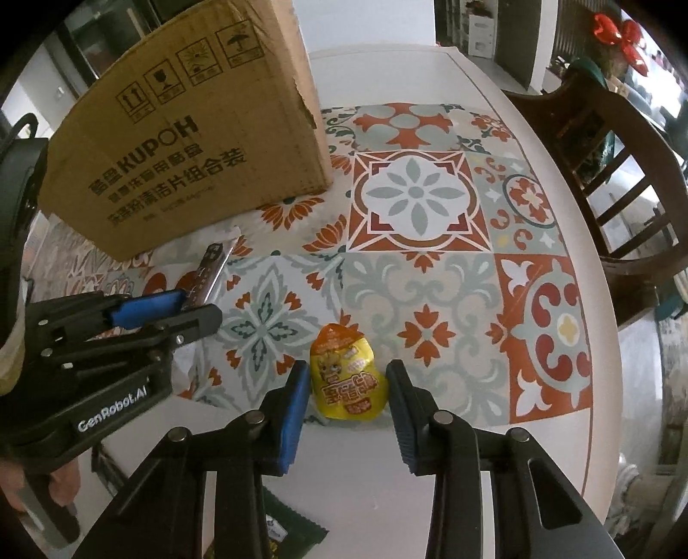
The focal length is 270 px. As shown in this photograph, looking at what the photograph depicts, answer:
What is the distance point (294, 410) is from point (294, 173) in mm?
139

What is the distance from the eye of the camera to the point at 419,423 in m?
0.074

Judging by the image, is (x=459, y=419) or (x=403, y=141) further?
(x=403, y=141)

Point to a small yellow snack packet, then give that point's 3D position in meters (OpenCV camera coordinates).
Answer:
(346, 378), at (-0.001, 0.035, 0.108)

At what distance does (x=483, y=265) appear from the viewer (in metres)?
0.139

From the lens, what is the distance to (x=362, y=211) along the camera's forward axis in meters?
0.166

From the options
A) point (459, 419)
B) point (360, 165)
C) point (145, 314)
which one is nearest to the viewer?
point (459, 419)

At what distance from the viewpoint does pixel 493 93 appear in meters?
0.213

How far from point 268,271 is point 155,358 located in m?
0.090

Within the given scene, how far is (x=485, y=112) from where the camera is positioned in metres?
0.199

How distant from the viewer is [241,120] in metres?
0.110

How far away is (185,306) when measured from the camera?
143 mm

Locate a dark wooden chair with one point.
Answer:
[602,172]

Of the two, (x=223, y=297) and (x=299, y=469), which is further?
(x=223, y=297)

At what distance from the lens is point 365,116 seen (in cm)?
21.4

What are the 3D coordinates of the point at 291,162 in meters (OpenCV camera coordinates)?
(-0.035, -0.083, 0.147)

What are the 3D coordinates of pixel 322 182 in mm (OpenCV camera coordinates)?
(-18, -77, 168)

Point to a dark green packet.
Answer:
(293, 525)

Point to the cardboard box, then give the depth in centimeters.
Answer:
(194, 150), 11.8 centimeters

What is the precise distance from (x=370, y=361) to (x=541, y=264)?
122mm

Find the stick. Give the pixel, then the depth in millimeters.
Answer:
(211, 266), 151 millimeters

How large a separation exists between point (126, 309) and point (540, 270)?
0.247 meters
